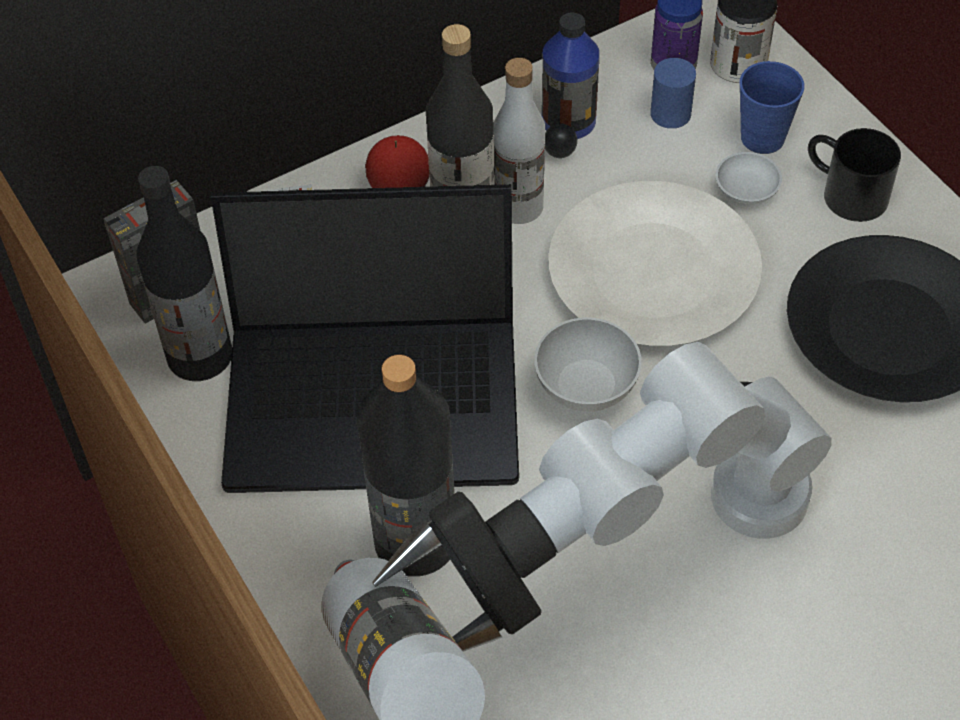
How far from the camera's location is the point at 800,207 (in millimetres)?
2031

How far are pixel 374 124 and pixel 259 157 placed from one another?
0.627 feet

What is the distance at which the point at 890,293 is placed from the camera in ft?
6.385

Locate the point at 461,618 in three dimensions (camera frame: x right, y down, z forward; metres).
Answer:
(-0.019, 0.265, 1.715)

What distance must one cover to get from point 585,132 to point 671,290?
0.267 meters

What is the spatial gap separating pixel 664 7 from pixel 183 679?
4.045 ft

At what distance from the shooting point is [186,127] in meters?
2.300

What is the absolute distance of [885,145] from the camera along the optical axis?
2.000 m

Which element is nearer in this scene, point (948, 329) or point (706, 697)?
point (706, 697)

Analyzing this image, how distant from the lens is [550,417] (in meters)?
1.858

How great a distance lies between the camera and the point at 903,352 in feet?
6.221

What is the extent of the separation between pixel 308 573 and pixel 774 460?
49.5cm

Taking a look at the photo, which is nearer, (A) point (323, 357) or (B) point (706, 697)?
(B) point (706, 697)

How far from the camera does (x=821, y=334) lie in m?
1.908

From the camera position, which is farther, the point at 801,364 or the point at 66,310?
the point at 801,364

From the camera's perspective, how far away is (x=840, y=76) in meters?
3.263

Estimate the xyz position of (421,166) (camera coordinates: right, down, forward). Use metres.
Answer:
(-0.070, -0.232, 2.005)

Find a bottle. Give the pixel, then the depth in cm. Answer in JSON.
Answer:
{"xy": [570, 77], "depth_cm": 201.5}
